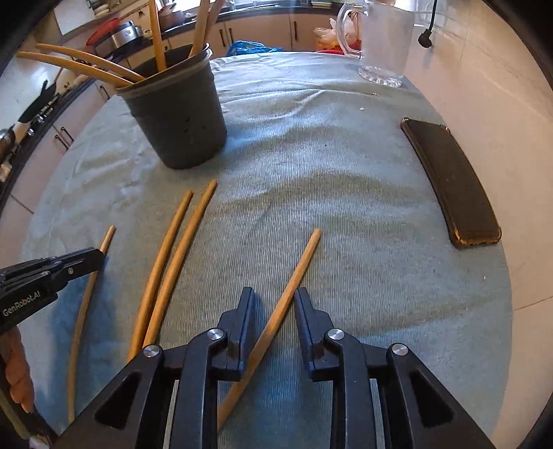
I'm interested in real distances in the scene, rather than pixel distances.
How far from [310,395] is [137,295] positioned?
5.48 inches

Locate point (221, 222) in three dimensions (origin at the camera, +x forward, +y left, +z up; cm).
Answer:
(15.3, 3.8, 1.2)

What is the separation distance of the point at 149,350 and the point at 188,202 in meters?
0.123

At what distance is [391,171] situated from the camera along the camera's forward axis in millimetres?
162

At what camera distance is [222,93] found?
23.9 cm

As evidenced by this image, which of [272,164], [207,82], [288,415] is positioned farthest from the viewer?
[272,164]

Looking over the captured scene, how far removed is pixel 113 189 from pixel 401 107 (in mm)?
370

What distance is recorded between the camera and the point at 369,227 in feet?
0.466

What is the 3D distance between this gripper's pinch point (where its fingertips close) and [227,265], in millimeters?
38

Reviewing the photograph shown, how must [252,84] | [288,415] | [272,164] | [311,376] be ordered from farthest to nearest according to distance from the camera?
[252,84] → [272,164] → [288,415] → [311,376]

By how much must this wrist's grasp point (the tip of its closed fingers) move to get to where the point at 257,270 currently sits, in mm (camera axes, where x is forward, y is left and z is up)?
(7, 11, 16)

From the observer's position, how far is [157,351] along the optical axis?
2.61 inches

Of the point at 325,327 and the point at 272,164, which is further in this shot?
the point at 272,164

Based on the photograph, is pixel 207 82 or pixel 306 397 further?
pixel 207 82

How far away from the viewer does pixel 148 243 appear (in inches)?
5.95

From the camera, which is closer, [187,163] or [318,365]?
[318,365]

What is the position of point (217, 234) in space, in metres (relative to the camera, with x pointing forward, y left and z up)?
(0.149, 0.039, 0.003)

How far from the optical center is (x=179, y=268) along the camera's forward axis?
0.139 meters

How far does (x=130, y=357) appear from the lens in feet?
0.361

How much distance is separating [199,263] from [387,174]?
6.68 inches

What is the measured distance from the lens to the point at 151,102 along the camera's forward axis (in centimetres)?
10.8

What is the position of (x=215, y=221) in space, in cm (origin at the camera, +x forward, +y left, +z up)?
(15.4, 4.2, 1.3)

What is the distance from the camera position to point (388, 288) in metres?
0.123

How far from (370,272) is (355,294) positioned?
1.8 cm

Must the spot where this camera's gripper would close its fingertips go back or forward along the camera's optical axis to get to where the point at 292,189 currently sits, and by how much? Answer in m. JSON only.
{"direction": "forward", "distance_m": 0.029}

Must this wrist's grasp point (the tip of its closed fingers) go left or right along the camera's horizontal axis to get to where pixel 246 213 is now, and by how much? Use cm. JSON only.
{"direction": "left", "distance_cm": 2.0}

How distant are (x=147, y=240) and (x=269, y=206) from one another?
10.3 cm
